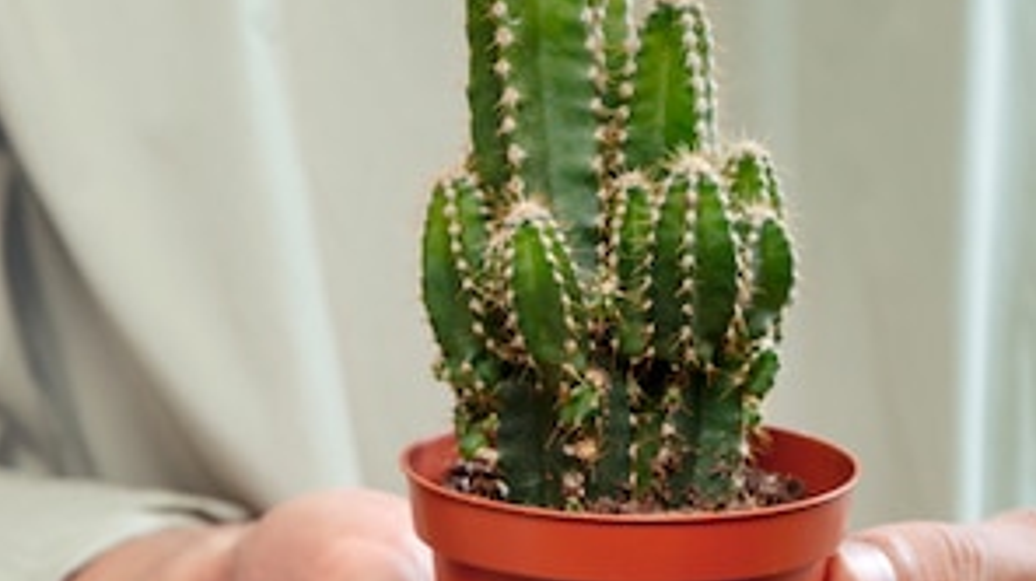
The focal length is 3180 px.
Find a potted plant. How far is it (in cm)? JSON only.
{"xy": [603, 383], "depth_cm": 62.5}
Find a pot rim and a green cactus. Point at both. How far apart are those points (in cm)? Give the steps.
Pot rim: pixel (638, 533), depth ≈ 60.0 cm
Green cactus: pixel (593, 204), depth ≈ 63.1 cm
Gap across the image ≈ 6.4 cm
Depth gap = 63.1 - 60.0 = 3.1 cm
Total distance = √(gap across the image² + depth gap²) = √(6.4² + 3.1²) = 7.1 cm
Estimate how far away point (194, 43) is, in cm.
79.7
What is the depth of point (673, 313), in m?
0.611
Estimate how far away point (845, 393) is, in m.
0.813
